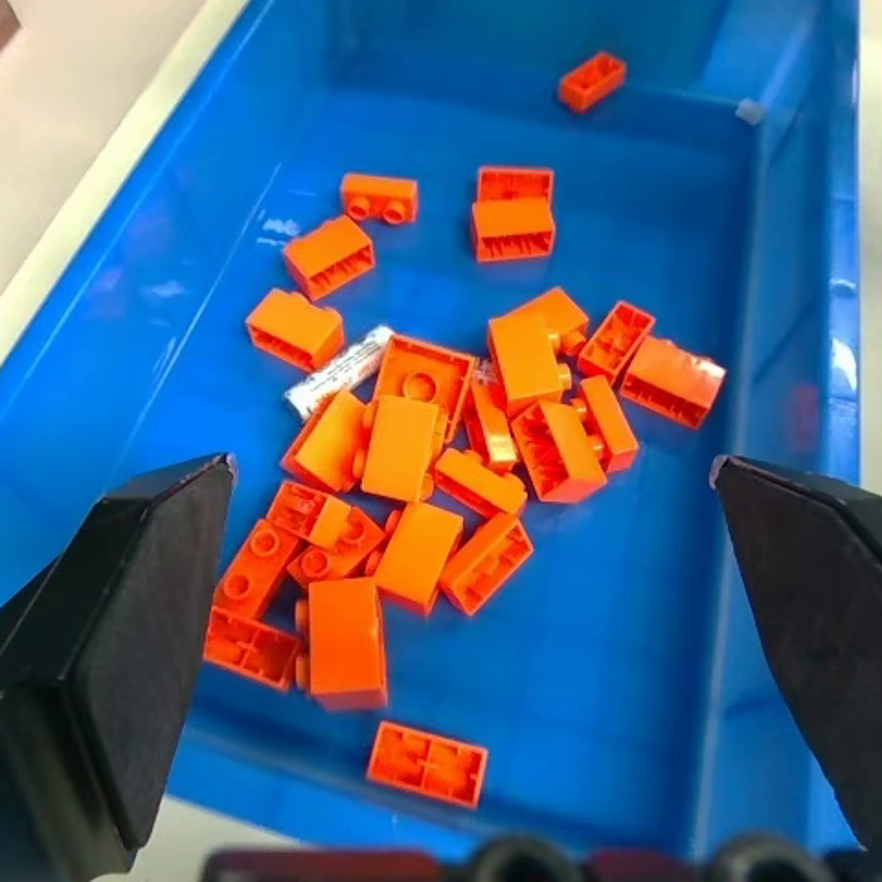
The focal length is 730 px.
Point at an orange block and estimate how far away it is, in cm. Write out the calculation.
Position in the image: (333, 256)
Endpoints: (292, 278), (366, 234)
Apparent span = sqrt((366 - 292)^2 + (278 - 234)^2) = 86 px
Actual span: about 3.3 cm
Depth = focal length * actual span / apparent span = 730 * 3.3 / 86 = 28.0 cm
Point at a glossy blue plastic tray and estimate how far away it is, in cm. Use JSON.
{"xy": [610, 680], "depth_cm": 21.0}
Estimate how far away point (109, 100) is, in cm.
34.9
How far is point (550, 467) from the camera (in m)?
0.230
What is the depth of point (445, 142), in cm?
31.9
